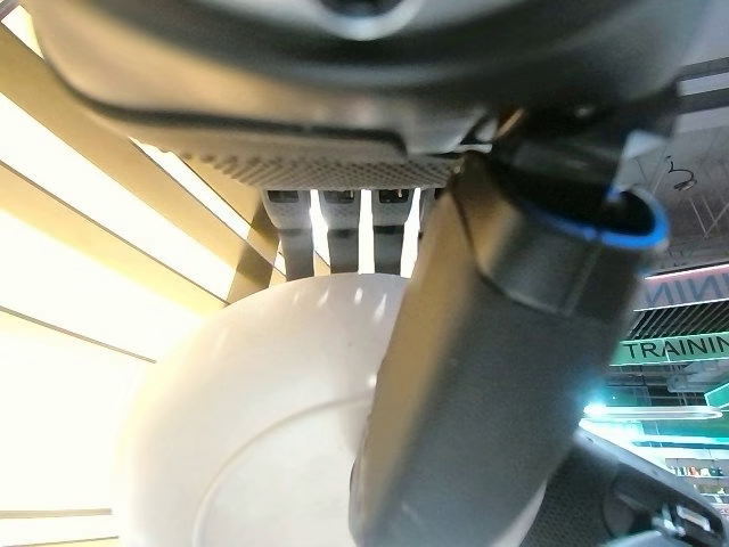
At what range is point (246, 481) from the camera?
112mm

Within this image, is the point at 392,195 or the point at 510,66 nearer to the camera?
the point at 510,66

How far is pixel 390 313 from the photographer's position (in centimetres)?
10.3

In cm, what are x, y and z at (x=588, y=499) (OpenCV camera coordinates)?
(10.3, 10.3, 17.4)

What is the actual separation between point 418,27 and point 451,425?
6.3 centimetres

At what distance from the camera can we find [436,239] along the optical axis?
0.062 meters

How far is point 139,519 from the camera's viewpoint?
112mm

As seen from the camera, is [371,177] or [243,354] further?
[243,354]

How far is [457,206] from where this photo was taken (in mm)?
58

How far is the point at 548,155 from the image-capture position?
53 mm

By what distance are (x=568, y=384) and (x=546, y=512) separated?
15.2 cm

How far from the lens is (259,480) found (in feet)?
0.366

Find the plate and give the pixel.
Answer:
[263,433]

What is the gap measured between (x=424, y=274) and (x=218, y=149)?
4.4 cm

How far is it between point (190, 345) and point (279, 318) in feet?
0.103

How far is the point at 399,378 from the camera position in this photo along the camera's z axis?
0.070m

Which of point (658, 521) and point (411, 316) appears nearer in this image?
point (411, 316)

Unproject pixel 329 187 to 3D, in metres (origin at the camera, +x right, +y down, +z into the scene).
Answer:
(-0.012, -0.025, 0.083)
